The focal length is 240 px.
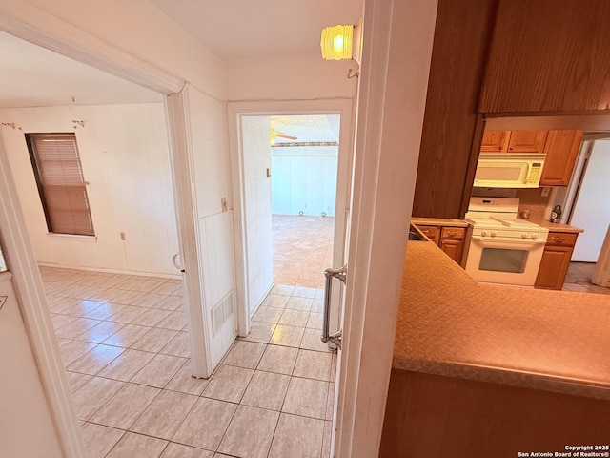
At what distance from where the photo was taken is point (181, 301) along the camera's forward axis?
9.32ft

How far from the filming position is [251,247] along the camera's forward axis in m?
2.46

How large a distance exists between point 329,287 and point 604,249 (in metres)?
4.71

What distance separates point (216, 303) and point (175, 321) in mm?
954

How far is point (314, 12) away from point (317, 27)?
0.13 meters

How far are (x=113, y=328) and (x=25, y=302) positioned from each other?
6.31 feet

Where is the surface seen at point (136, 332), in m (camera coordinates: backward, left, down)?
(-2.33, 1.65, 1.01)

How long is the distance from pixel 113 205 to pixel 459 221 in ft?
14.0

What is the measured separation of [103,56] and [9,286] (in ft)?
3.09

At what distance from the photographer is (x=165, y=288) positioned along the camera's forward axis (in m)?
3.16

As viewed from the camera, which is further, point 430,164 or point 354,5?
point 430,164

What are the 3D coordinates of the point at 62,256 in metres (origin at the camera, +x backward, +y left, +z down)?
(-3.62, 3.70, 0.41)

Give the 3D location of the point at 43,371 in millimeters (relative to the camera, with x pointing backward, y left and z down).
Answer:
(-920, 1015, 553)

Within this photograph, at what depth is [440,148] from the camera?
69.0 inches

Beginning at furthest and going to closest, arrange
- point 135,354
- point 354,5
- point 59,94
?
point 59,94
point 135,354
point 354,5

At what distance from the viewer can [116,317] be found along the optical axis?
2561mm

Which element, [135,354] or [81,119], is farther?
[81,119]

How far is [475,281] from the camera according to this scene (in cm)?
100

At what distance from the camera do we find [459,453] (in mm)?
640

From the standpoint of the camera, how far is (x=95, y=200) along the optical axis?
10.9 feet

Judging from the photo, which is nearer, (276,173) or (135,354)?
(135,354)

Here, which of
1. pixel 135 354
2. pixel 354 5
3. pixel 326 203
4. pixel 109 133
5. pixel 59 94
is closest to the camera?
pixel 354 5

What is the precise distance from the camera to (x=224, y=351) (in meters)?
2.07
